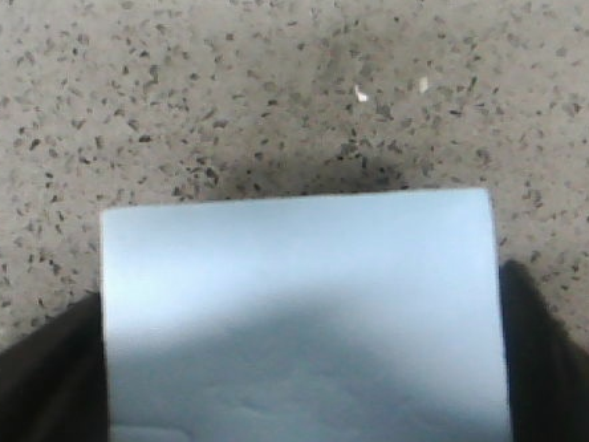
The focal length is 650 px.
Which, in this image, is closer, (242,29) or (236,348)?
(236,348)

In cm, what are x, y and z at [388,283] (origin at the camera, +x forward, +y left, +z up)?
(9.7, -1.4, -0.9)

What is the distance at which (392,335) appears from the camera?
0.097 m

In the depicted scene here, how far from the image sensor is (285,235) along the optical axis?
9.8cm

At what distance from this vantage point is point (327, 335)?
0.097m

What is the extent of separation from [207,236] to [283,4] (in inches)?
3.36

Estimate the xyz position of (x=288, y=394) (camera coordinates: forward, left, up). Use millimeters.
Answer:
(96, 1, -25)

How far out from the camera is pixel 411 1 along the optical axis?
0.161 m

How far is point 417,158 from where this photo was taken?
158mm

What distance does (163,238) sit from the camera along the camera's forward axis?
3.86 inches

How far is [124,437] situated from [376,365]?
37 millimetres

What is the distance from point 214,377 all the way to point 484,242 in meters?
0.045

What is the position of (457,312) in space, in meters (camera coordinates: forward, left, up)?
(0.097, -0.024, -0.014)

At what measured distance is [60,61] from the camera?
6.31 inches

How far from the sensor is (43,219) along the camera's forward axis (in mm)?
157

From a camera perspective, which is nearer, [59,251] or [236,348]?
[236,348]

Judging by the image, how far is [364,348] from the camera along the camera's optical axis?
3.80 inches

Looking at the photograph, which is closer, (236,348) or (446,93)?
(236,348)

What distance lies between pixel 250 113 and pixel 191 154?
0.68 inches

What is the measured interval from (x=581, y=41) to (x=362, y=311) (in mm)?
106
